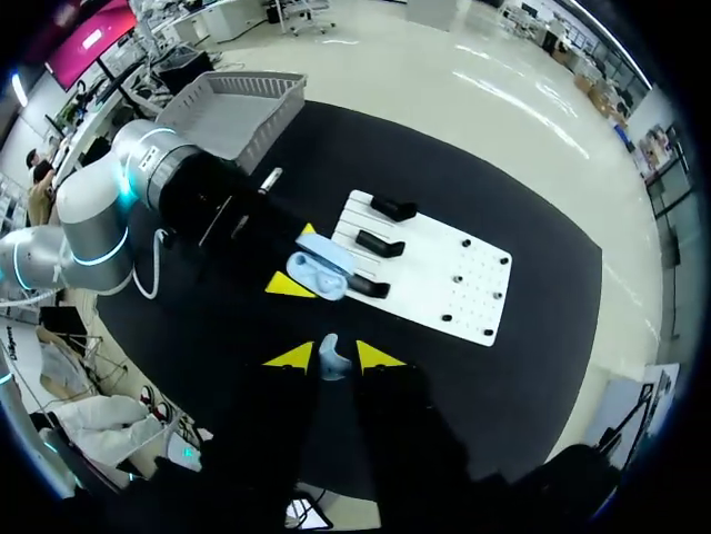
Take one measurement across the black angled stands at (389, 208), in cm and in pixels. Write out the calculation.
True span ≈ 6.5 cm
Edge pixels: (370, 205), (415, 214)
Span in the image = √((415 - 370)² + (214 - 205)²) = 46 px
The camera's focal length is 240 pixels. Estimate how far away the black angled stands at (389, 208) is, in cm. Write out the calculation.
Distance from the camera = focal length · true span / span in the image = 240 · 6.5 / 46 = 33.9 cm
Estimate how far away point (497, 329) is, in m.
0.304
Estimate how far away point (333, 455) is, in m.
0.269
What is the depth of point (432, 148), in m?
0.387
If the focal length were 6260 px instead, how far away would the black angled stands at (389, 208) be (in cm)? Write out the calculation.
Distance from the camera = focal length · true span / span in the image = 6260 · 6.5 / 46 = 884.6 cm
